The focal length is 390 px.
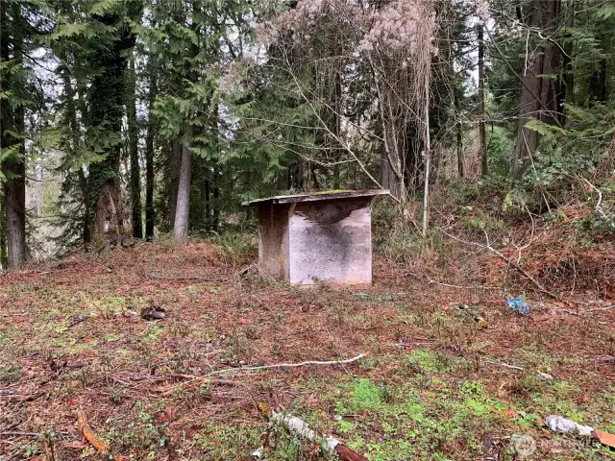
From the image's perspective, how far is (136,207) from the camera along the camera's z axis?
615 inches

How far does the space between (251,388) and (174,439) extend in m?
0.68

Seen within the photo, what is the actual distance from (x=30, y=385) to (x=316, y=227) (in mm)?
4371

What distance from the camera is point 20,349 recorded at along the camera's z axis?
3510 mm

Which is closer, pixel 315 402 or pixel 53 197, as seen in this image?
pixel 315 402

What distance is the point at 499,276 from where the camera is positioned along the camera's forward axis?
591 centimetres

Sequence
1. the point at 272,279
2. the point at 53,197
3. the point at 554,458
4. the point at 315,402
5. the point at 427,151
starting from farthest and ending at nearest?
1. the point at 53,197
2. the point at 427,151
3. the point at 272,279
4. the point at 315,402
5. the point at 554,458

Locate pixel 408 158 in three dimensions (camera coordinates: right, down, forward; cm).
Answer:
(243, -172, 934)

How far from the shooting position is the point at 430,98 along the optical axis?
9180mm

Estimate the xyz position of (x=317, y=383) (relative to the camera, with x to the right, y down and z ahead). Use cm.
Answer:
(7, 111, 282)

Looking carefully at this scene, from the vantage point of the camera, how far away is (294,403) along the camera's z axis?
97.7 inches

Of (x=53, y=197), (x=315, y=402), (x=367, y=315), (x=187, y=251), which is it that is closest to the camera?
(x=315, y=402)

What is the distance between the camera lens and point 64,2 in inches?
333

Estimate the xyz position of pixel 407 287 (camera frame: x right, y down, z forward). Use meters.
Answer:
(1.58, 0.90, 6.11)

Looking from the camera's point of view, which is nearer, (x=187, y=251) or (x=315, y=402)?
(x=315, y=402)

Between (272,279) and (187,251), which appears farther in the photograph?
(187,251)

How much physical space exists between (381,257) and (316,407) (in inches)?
219

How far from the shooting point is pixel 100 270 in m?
7.85

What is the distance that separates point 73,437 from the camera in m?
2.17

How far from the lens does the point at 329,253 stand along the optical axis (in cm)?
650

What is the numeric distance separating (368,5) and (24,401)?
8059mm

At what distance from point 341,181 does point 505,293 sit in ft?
27.5

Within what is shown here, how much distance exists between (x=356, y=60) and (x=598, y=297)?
6106 mm
